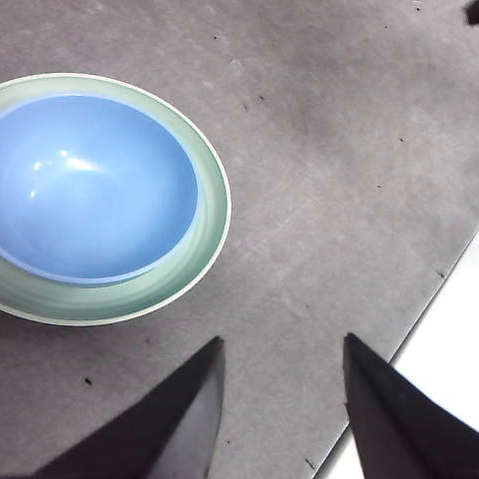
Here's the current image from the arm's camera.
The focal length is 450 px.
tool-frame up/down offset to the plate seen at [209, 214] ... Down by 1.2 inches
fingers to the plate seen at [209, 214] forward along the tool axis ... 8.8 inches
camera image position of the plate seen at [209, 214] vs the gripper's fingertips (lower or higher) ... Higher
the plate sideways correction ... Left by 2.3 inches
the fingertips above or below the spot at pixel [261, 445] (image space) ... Above
